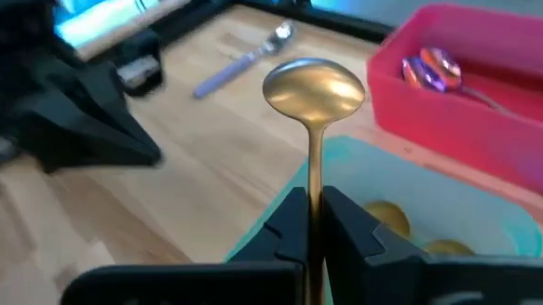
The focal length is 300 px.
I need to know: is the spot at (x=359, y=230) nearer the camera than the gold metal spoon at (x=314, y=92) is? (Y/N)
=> Y.
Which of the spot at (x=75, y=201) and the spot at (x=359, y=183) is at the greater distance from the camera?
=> spot at (x=75, y=201)
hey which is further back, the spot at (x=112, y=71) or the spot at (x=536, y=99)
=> spot at (x=536, y=99)
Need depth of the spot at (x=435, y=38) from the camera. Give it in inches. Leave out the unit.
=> 12.1
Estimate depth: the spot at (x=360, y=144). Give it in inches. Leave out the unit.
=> 7.7
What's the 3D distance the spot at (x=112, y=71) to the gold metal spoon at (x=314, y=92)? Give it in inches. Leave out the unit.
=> 7.4
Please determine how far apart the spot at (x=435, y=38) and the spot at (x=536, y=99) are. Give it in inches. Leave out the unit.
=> 4.3
